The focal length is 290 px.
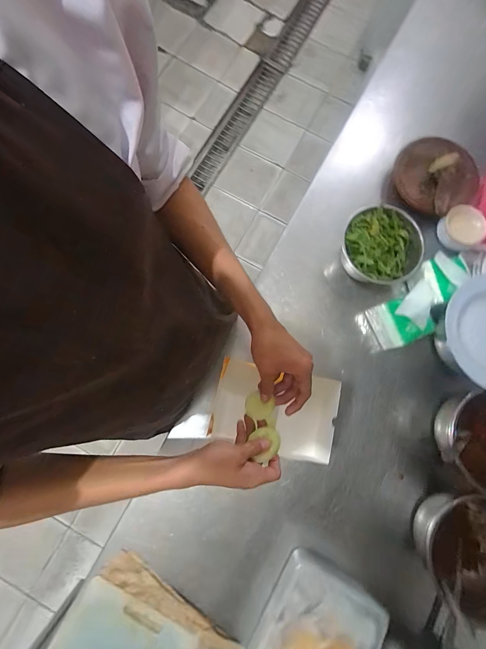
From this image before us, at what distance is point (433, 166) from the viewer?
678mm

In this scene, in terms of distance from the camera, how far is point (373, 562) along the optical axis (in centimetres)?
58.7

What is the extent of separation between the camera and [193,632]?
1.696 feet

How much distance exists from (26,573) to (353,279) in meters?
1.82

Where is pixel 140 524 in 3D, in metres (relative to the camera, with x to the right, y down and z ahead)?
(-0.197, 0.386, 0.554)

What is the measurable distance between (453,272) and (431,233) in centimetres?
13.8

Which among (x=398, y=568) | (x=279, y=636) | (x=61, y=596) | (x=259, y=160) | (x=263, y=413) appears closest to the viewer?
(x=263, y=413)

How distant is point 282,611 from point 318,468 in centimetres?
23.2

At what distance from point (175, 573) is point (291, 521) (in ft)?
0.78

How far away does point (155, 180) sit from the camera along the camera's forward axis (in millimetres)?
334

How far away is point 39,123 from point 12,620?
1.93 metres

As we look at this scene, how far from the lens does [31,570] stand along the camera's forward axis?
1277 millimetres

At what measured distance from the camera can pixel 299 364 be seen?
394 mm

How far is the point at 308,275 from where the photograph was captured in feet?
2.22

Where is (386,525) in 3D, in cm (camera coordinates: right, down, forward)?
(30.1, 42.1, 60.1)

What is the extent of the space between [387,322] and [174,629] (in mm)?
699

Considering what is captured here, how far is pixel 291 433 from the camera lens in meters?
0.57

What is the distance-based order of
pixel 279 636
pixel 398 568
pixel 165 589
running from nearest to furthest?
1. pixel 279 636
2. pixel 165 589
3. pixel 398 568

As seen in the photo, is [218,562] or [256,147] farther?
[256,147]

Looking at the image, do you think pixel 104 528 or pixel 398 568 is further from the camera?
pixel 104 528

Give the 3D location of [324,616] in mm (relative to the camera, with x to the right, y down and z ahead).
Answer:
(137, 489, 480)

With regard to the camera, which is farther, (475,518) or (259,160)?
(259,160)

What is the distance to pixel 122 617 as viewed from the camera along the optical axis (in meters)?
0.52
